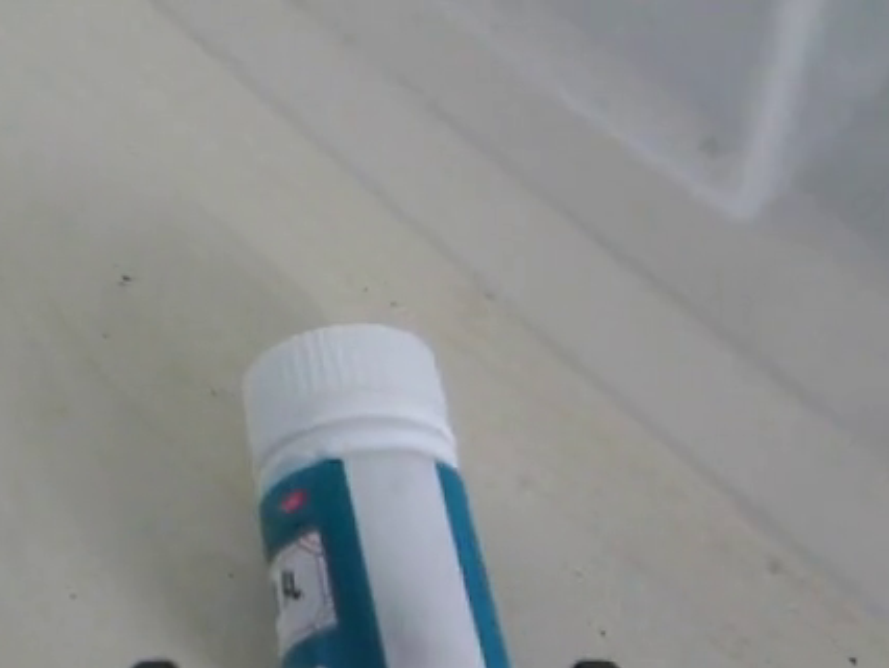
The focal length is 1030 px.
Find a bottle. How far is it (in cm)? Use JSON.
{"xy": [393, 652], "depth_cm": 14.8}
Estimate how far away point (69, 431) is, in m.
0.202
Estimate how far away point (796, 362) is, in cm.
20.3
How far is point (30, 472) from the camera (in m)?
0.199
